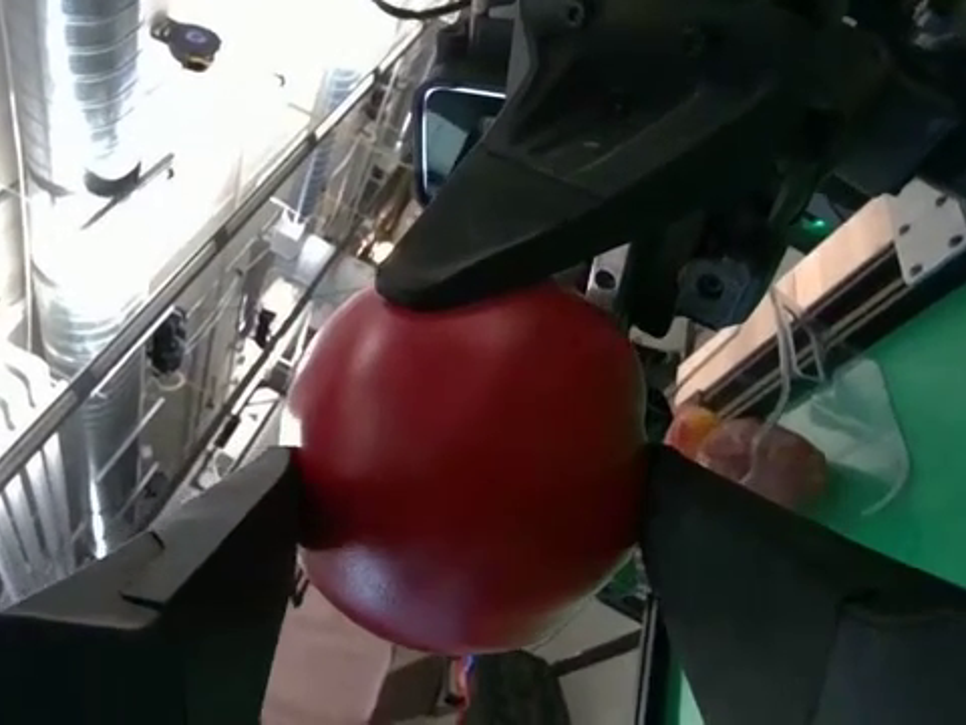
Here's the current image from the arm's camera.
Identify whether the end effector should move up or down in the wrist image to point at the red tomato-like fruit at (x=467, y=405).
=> up
